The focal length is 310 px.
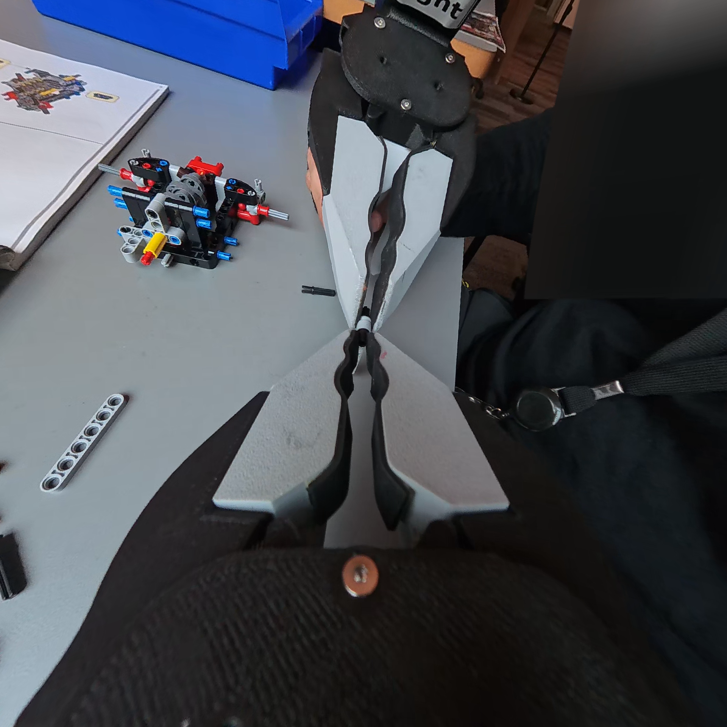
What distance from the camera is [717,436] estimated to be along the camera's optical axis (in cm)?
14.8

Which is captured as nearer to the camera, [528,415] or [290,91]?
[528,415]

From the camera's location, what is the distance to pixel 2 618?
0.110 m

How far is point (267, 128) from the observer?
326mm

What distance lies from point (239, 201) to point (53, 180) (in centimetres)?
12.7

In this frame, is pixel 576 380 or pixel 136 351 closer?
pixel 136 351

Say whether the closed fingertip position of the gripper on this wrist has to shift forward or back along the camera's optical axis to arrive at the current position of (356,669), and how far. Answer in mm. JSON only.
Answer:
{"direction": "back", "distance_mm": 112}

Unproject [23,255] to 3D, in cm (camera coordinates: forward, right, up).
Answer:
(18.2, -20.3, 6.4)

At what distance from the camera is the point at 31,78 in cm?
27.1

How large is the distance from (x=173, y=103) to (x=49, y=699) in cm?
43.8

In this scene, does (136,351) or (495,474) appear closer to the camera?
(495,474)

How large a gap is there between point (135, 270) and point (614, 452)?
315 mm

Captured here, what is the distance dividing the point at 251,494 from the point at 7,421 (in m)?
0.159

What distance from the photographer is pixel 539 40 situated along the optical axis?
363.0 centimetres

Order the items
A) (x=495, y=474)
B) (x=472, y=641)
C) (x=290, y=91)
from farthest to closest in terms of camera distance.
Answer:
(x=290, y=91), (x=495, y=474), (x=472, y=641)

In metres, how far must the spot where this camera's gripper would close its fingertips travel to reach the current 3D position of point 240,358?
0.081

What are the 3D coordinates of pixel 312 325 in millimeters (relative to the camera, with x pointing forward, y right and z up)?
(209, -35, 26)

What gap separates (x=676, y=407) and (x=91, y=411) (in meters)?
0.304

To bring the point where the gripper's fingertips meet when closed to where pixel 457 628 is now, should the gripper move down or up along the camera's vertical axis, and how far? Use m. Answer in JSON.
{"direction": "down", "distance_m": 0.053}

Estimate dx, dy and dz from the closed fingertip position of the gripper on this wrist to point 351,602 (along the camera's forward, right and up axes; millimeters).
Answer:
(-105, -2, -52)

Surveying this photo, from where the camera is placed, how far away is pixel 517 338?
0.267 m

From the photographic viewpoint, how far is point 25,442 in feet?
0.455

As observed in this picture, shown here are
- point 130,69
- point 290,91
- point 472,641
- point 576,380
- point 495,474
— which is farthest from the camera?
point 290,91

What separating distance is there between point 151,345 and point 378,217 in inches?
6.42

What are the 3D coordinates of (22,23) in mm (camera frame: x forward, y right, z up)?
(324, -362, 361)

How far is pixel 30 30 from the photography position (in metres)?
0.320

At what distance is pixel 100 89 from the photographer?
28.6 centimetres
